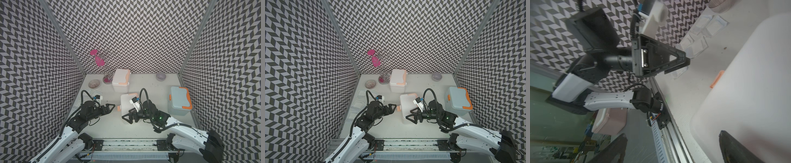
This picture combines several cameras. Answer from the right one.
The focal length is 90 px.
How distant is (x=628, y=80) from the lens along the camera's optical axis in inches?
25.46

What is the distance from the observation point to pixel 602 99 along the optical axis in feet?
1.070

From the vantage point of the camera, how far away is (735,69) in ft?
0.419

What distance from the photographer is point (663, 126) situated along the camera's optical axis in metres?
0.373

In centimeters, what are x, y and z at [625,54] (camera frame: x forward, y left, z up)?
(20.3, 9.0, 6.4)

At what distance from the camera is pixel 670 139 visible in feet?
1.107

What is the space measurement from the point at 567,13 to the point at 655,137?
1.969 feet

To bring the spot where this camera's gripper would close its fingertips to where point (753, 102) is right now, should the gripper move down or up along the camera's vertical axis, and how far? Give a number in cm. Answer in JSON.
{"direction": "up", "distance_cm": 3.2}

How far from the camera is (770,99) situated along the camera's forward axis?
0.311 ft

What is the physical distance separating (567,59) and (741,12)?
0.815m

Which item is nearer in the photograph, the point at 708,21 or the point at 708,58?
the point at 708,58

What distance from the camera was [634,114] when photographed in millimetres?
572

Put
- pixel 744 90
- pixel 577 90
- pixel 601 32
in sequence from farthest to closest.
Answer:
pixel 577 90
pixel 601 32
pixel 744 90

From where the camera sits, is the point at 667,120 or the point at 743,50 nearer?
the point at 743,50

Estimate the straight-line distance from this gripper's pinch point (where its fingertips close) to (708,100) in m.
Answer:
0.082

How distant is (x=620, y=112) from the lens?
0.618m

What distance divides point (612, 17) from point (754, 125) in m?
0.605

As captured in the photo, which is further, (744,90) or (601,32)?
(601,32)

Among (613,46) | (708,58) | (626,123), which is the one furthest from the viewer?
(626,123)

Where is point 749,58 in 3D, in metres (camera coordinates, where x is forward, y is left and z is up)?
(0.121, -0.111, 0.033)

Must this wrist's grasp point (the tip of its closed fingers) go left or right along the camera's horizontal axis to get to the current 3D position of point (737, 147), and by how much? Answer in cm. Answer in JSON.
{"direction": "right", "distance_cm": 5.0}

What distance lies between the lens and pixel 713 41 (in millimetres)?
391

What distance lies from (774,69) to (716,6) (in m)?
0.462

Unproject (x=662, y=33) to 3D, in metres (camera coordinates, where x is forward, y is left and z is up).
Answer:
(0.560, 0.024, 0.299)

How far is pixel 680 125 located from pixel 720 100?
0.237 m

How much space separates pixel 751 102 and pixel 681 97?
282 mm

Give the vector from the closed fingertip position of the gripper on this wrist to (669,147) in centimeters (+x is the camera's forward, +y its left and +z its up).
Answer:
(22.9, -1.2, -15.8)
